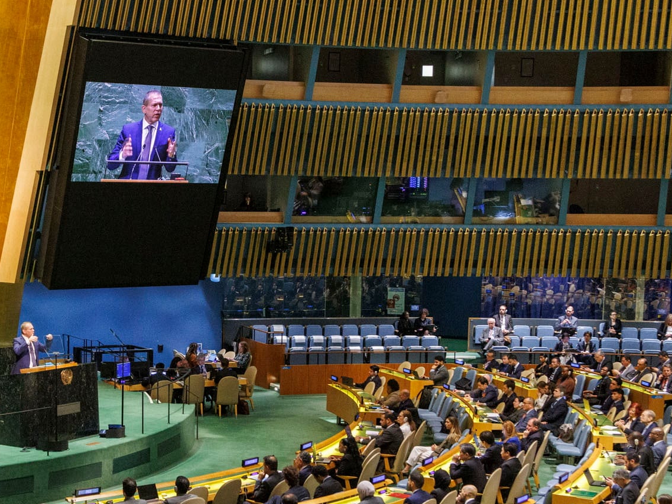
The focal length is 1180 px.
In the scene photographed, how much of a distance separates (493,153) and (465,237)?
206 cm

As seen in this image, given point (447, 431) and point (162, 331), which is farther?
point (162, 331)

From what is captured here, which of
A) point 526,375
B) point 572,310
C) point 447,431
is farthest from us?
point 572,310

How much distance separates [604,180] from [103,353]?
14.0m

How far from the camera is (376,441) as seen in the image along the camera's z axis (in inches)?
648

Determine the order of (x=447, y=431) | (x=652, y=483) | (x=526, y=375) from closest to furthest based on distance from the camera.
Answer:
(x=652, y=483), (x=447, y=431), (x=526, y=375)

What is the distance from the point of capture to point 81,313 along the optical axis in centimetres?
2503

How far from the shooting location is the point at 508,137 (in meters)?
28.5

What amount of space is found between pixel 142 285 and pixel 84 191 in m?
2.81

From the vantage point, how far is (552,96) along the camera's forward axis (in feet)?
95.6

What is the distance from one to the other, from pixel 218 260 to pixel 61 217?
5546 mm

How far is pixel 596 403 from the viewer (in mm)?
22485

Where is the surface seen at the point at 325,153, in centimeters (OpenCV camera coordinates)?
(-28, -221, 2761)

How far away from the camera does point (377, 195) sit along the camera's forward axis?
2862cm

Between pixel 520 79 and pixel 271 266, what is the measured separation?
25.5ft

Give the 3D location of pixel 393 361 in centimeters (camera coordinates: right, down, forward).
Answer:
(129, 254, 2762)

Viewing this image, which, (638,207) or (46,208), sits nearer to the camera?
(46,208)

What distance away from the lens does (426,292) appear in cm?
3419

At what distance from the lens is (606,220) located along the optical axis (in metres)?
29.3

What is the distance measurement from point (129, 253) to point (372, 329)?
740 centimetres

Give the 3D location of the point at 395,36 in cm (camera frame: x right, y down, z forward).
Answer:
(123, -475, 2736)

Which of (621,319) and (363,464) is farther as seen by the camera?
(621,319)

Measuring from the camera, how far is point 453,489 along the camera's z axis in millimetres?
13194
